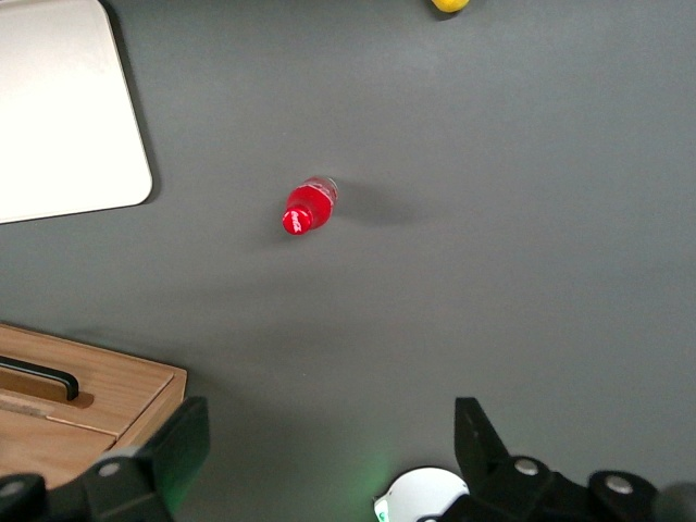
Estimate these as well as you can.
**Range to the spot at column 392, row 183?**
Close to 579 mm.

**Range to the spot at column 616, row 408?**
Close to 674 mm.

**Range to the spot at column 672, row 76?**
Close to 530 mm.

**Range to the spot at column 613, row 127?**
Close to 550 mm.

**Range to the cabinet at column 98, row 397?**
Close to 558 mm.

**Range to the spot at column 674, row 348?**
Close to 641 mm.

